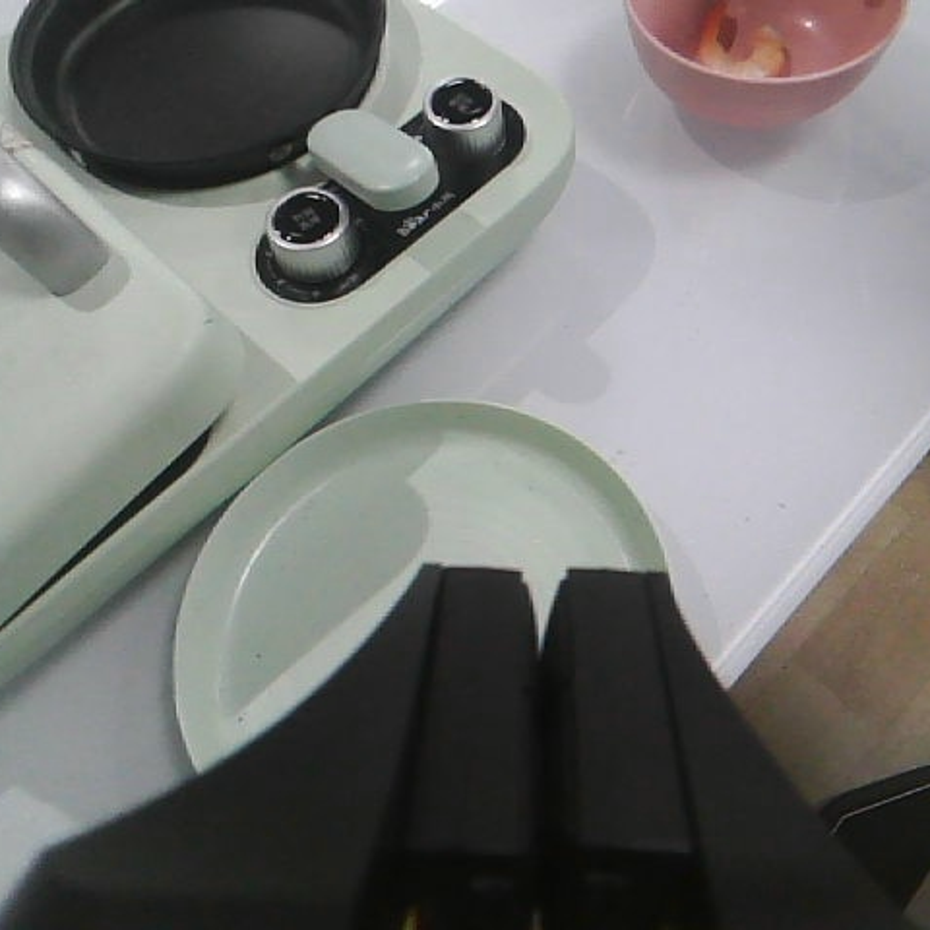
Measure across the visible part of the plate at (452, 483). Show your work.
Physical size ≈ 17.2 cm
Opposite edges: (177, 634), (598, 457)
Apparent size = √((598 − 177)² + (634 − 457)²) = 457 px
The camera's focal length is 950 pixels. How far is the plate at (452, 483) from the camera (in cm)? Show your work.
Depth = focal length × physical size ÷ apparent size = 950 × 17.2 ÷ 457 = 35.8 cm
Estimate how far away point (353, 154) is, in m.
0.357
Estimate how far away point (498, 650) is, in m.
0.098
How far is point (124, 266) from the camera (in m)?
0.315
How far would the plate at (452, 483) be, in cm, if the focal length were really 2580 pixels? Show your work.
Depth = focal length × physical size ÷ apparent size = 2580 × 17.2 ÷ 457 = 97.1 cm
